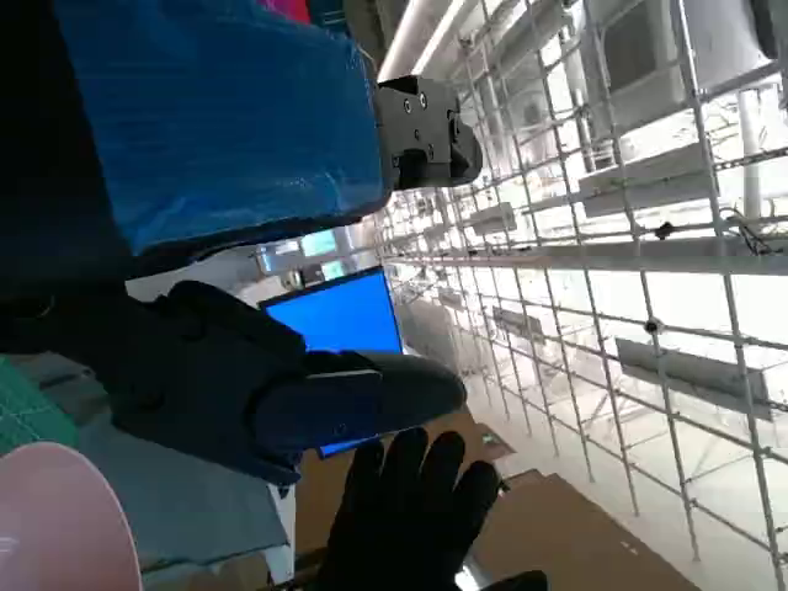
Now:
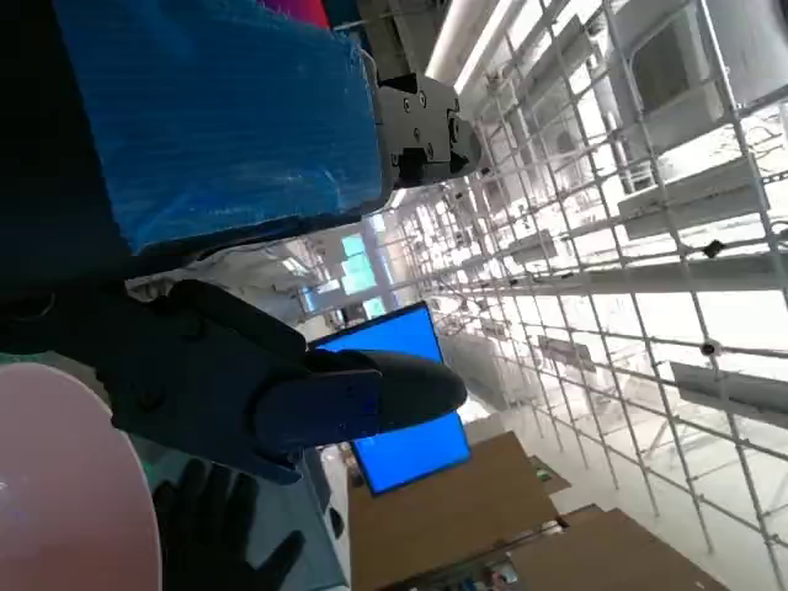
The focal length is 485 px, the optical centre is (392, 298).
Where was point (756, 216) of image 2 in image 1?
[706, 201]
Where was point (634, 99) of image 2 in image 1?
[602, 76]
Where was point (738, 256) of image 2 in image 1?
[686, 239]
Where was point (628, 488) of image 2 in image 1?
[567, 455]
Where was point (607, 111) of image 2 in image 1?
[575, 86]
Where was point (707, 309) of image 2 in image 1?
[653, 289]
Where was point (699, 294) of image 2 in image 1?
[648, 274]
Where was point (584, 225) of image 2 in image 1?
[544, 200]
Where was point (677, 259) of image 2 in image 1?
[630, 238]
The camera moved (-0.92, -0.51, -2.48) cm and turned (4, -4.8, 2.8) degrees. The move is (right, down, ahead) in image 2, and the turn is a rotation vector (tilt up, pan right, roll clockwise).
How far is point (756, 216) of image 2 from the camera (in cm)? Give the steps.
Same point in image 1: (706, 201)
Lens distortion: small
Corrected for the turn = (706, 201) rotated by (-4, 4.8, -2.8) degrees = (758, 214)
Disparity in x = 758 - 756 = 2 px, too small to triangulate
Depth ≈ 248.2 cm
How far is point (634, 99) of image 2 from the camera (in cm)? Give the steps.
Same point in image 1: (602, 76)
Lens distortion: small
Corrected for the turn = (602, 76) rotated by (-4, 4.8, -2.8) degrees = (634, 97)
Disparity in y = 97 - 99 = -2 px, too small to triangulate
Depth ≈ 295.0 cm
